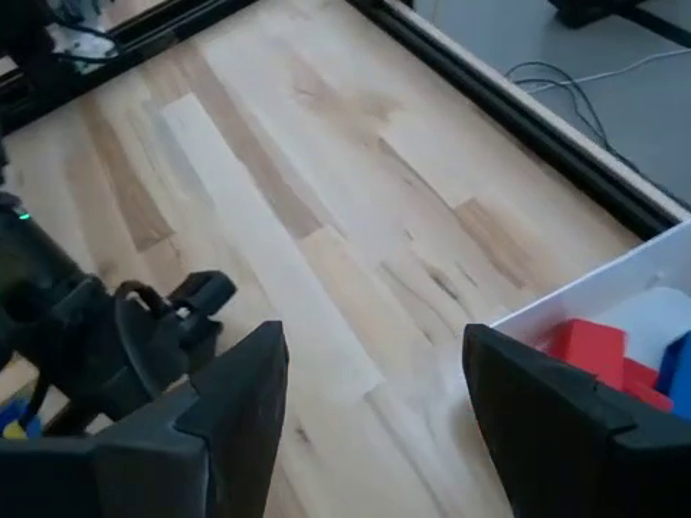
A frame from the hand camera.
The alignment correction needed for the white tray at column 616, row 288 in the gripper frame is 17.7 centimetres to the right and 7.0 centimetres down.
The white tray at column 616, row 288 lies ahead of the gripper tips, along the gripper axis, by 18.8 centimetres.
